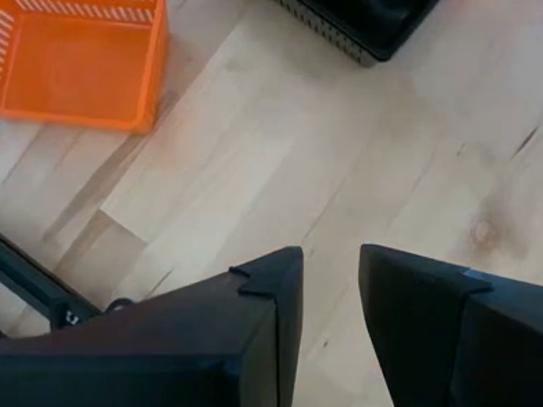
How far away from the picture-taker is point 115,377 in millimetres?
36

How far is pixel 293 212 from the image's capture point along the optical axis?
32.6 cm

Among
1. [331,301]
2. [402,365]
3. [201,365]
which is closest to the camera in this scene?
[201,365]

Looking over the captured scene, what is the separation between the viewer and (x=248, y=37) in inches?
13.49

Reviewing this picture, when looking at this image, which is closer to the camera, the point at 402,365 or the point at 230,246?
the point at 402,365

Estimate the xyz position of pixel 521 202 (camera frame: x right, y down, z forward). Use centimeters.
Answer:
(18.9, 0.0, 32.7)

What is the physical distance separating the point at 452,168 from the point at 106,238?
261 mm

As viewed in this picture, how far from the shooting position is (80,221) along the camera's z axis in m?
0.331

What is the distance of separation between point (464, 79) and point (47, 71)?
332 millimetres

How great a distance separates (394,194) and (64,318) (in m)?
0.252

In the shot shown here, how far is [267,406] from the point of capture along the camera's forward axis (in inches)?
2.05

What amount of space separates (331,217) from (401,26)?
6.09 inches

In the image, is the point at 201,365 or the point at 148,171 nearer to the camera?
the point at 201,365

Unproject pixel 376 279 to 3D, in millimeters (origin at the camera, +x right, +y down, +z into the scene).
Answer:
(21, 15, 86)

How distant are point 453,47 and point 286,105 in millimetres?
141

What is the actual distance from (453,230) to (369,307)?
0.265 meters

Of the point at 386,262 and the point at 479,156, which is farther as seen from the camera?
the point at 479,156

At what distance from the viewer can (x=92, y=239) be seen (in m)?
0.325

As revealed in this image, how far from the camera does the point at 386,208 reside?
0.326m

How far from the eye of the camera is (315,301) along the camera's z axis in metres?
0.318

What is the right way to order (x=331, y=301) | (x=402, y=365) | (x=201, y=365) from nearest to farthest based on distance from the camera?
(x=201, y=365) → (x=402, y=365) → (x=331, y=301)

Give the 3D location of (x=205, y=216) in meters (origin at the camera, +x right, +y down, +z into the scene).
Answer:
(-0.048, 0.009, 0.326)

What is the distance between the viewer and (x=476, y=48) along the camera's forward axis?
0.340m
